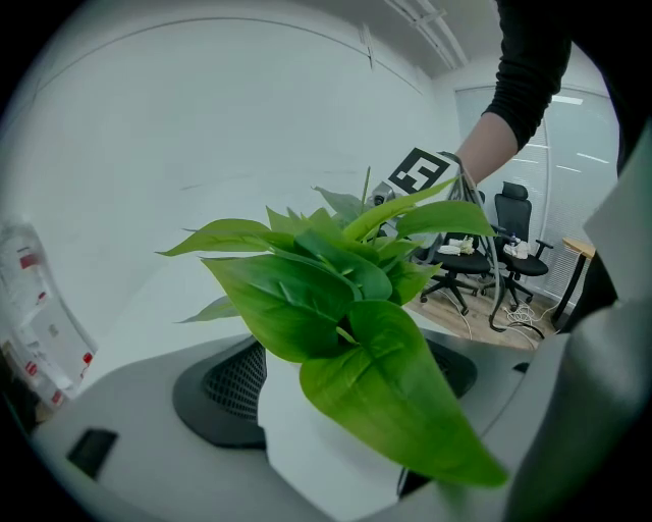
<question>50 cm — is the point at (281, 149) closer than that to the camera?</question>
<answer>No</answer>
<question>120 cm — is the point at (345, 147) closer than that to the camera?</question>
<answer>Yes</answer>
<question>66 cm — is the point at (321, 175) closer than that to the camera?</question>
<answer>No</answer>
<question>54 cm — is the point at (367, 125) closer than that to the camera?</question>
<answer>No</answer>
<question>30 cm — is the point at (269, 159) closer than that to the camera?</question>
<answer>No</answer>
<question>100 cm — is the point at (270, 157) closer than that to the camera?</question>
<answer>Yes</answer>
